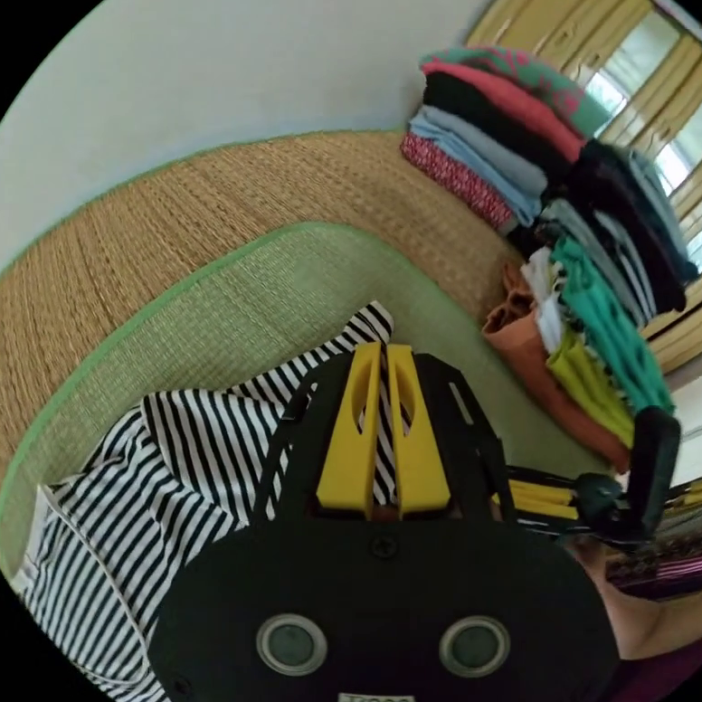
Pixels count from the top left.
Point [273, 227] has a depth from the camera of thirty-three centimetres.
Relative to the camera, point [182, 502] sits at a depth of seventeen centimetres.
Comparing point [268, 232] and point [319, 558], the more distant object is point [268, 232].
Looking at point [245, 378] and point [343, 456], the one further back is point [245, 378].
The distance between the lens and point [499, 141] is forty-three centimetres.
